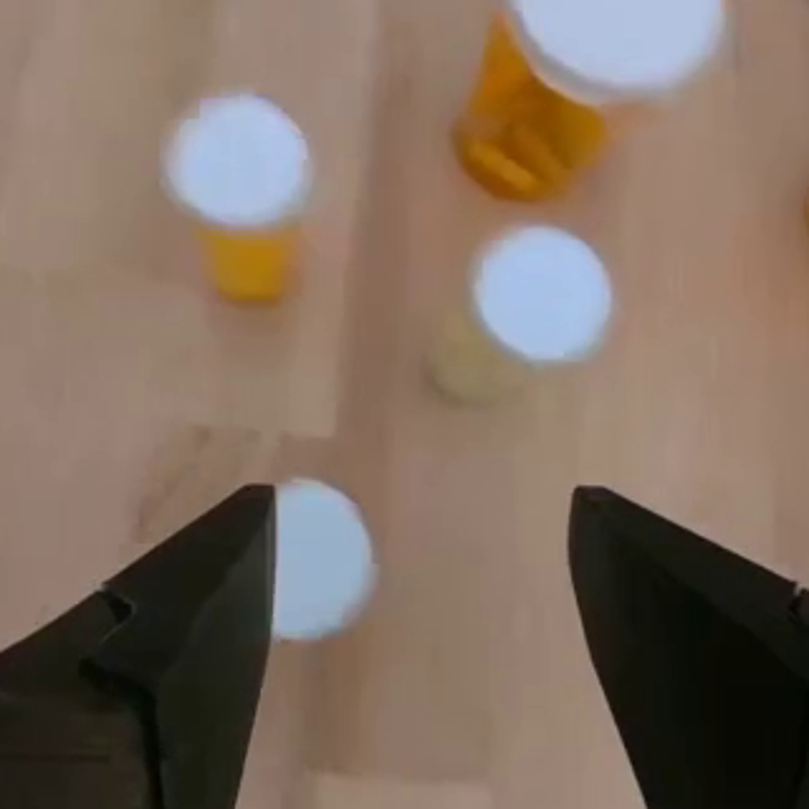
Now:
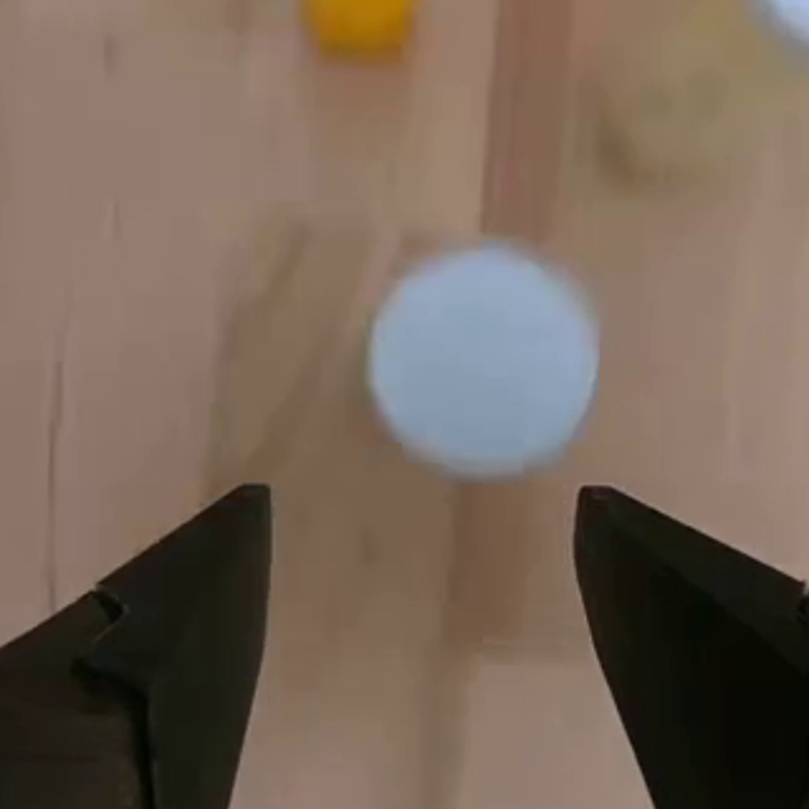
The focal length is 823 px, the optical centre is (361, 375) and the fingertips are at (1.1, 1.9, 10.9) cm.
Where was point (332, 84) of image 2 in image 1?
[228, 323]
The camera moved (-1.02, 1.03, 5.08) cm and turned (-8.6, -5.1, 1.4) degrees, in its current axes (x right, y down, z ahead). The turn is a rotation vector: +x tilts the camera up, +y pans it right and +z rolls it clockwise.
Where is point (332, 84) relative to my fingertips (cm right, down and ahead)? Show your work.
Match in image 1: (228, 323)
Lens distortion: small
Corrected for the turn = (228, 323) rotated by (8.6, 5.1, -1.4) degrees = (298, 200)
Shift in y = 200 - 84 = 116 px
Pixels from centre = 200 - 375 = -175 px
Depth = (focal length * move down - pixels from centre * move ahead) / shift = (823 * 1.03 - (-175) * 5.08) / 116 = (847.69 - (-889)) / 116 = 1736.69 / 116 = 15.0 cm
Right of the camera = (x - centre x) * depth / focal length = (332 - 361) * 15.0 / 823 = -0.5 cm
Down from the camera = (y - centre y) * depth / focal length = (84 - 375) * 15.0 / 823 = -5.3 cm
Offset = (right, down, depth) - fingertips = (-0.5, -5.3, 15.0) - (1.1, 1.9, 10.9) = (-1.6, -7.2, 4.1) cm
Between the fingers? no
